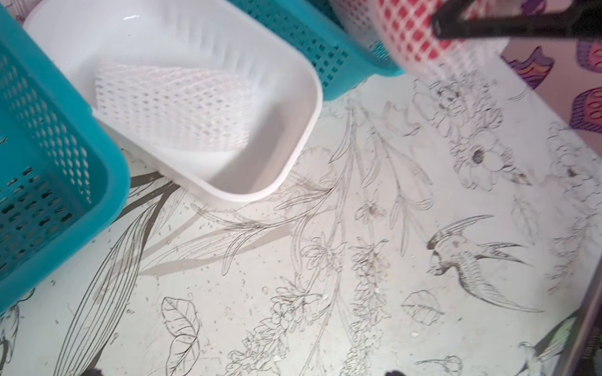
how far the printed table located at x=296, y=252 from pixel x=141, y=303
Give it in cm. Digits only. 15.3
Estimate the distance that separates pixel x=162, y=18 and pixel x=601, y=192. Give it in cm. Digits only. 61.5
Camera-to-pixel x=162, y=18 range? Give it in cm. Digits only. 32.9
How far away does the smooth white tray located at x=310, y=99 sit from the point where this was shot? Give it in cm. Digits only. 31.0
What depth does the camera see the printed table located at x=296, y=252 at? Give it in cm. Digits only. 31.4
